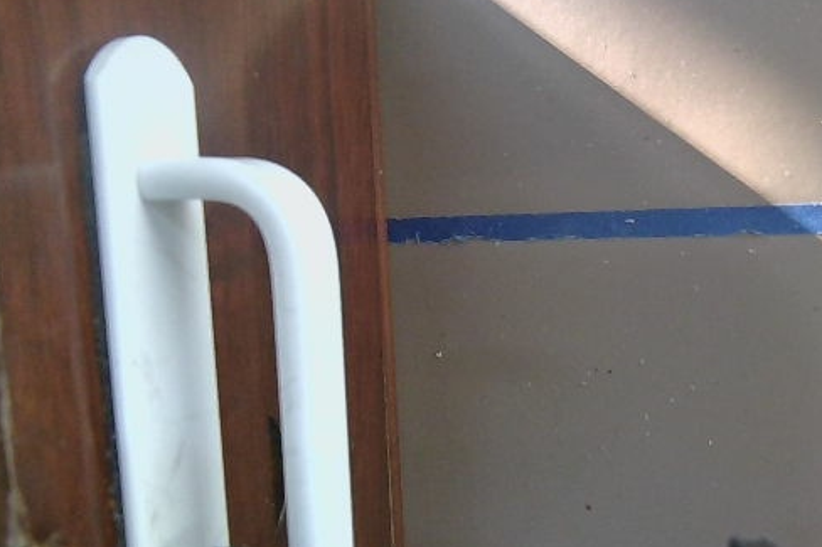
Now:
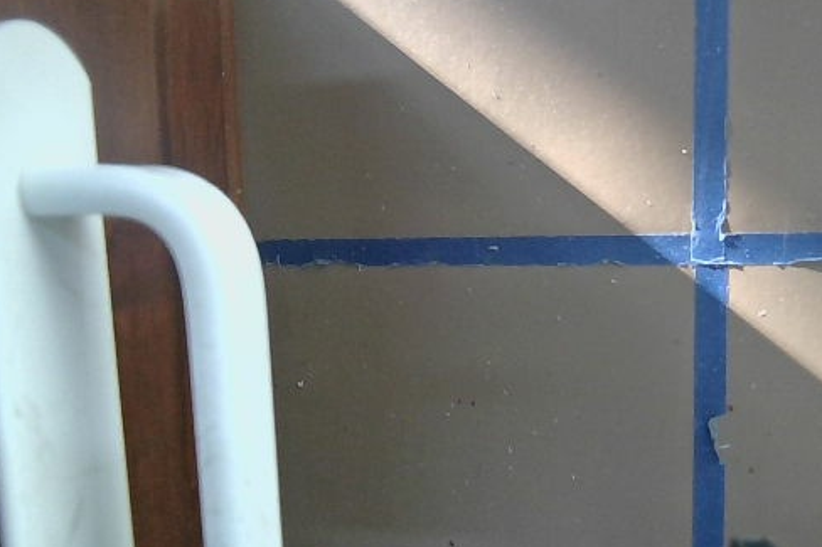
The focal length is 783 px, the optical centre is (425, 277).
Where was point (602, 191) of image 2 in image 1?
[739, 163]
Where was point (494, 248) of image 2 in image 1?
[630, 221]
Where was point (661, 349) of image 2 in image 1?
[799, 316]
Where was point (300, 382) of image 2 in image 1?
[438, 353]
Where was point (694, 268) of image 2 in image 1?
out of view
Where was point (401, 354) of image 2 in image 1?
[538, 325]
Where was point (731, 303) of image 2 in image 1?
out of view
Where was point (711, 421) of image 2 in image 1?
out of view
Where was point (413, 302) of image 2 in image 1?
[550, 275]
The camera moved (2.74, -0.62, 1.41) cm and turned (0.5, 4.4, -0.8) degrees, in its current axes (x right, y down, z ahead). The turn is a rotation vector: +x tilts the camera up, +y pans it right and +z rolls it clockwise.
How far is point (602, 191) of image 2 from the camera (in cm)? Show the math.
Same point in image 1: (739, 163)
Lens distortion: small
Corrected for the turn = (739, 163) rotated by (-0.5, -4.4, 0.8) degrees = (672, 177)
Shift in x = 672 − 602 = 70 px
Pixels from centre = 672 − 425 = 247 px
Depth = (focal length × move right − pixels from centre × move ahead) / shift = (783 × 2.74 − 247 × 1.41) / 70 = (2145.42 − 348.27) / 70 = 1797.15 / 70 = 25.7 cm
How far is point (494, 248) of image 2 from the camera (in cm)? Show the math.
Same point in image 1: (630, 221)
Lens distortion: small
Corrected for the turn = (630, 221) rotated by (-0.5, -4.4, 0.8) degrees = (567, 231)
Shift in x = 567 − 494 = 73 px
Pixels from centre = 567 − 425 = 142 px
Depth = (focal length × move right − pixels from centre × move ahead) / shift = (783 × 2.74 − 142 × 1.41) / 73 = (2145.42 − 200.22) / 73 = 1945.2 / 73 = 26.6 cm
